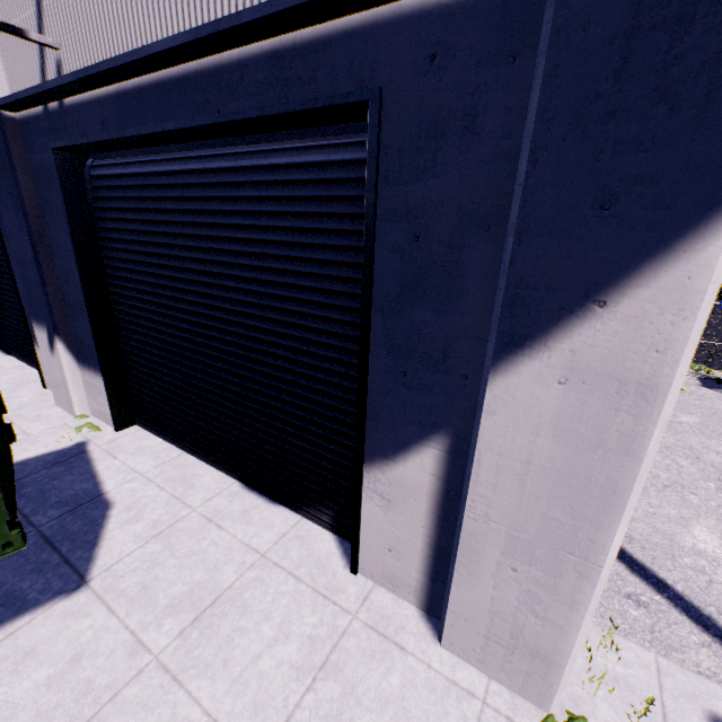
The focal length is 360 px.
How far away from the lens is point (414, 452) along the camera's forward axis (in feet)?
10.2

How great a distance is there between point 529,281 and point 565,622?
242cm

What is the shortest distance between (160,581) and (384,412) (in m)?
3.03

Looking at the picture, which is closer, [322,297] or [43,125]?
[322,297]

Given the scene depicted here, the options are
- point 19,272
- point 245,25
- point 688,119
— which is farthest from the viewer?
point 19,272

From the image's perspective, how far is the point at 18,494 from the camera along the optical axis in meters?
4.87

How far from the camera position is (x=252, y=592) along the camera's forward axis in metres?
3.72

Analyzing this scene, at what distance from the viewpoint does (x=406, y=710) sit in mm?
2865

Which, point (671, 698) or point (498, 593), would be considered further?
point (671, 698)

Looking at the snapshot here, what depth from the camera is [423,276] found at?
2635 mm

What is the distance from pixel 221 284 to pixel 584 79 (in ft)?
12.3

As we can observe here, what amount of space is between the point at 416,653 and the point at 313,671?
0.93 metres

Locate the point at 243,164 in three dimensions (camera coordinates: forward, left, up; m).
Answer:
(3.61, 1.18, 1.97)

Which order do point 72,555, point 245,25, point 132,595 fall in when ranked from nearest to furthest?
point 245,25, point 132,595, point 72,555

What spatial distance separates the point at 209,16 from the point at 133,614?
539cm

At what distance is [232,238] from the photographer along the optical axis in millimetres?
3969

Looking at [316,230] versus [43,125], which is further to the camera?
[43,125]

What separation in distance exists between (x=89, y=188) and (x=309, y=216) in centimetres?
404

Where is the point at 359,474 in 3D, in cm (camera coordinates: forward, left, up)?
(348, 2, -109)

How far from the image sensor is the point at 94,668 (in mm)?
3043

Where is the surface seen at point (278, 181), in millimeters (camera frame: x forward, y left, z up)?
(3436, 789, 1712)

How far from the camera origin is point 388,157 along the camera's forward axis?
8.29ft

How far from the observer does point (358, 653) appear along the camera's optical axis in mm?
3229
